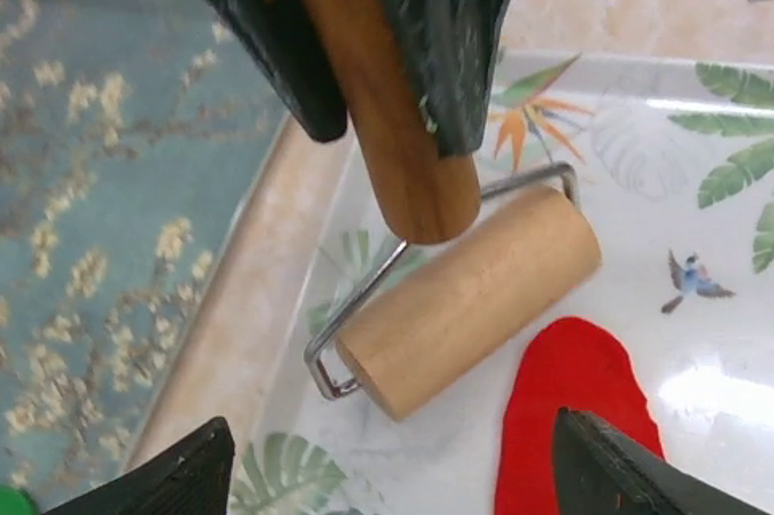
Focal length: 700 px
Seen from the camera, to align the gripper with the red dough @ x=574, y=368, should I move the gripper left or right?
right
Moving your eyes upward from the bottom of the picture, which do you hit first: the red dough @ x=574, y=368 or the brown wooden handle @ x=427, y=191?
the red dough
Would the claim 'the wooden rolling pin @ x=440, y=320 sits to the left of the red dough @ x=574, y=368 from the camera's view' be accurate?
yes
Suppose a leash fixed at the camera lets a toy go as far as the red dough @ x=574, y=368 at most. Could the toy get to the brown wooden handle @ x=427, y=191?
yes
